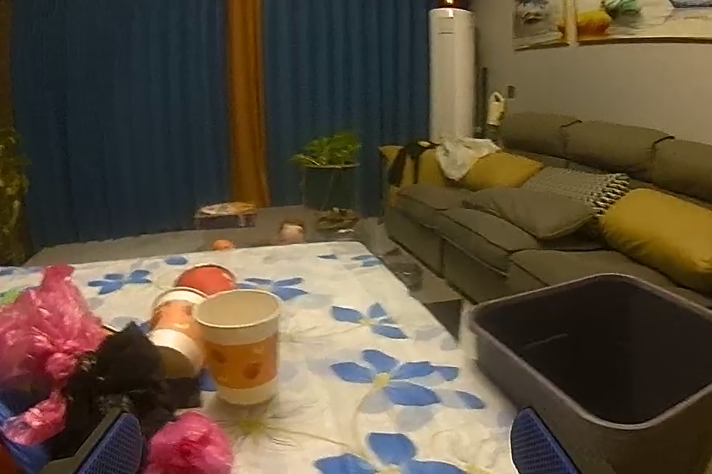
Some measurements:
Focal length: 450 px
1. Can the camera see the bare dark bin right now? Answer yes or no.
Yes
